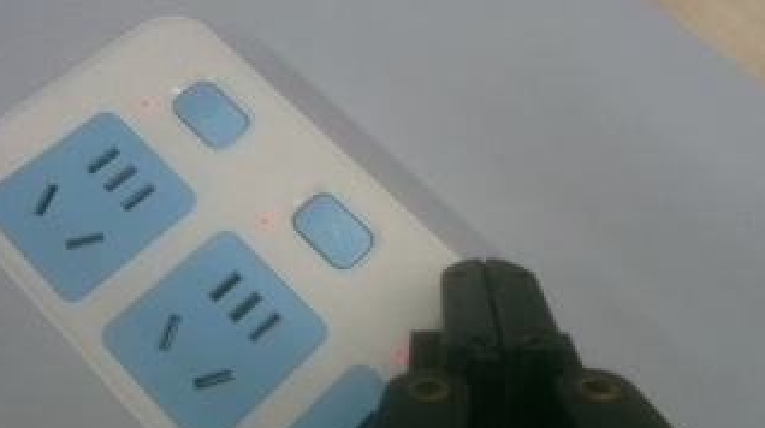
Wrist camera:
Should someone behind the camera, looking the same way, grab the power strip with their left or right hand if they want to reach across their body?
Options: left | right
right
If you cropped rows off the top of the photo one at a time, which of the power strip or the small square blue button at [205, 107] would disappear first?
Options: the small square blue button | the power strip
the small square blue button
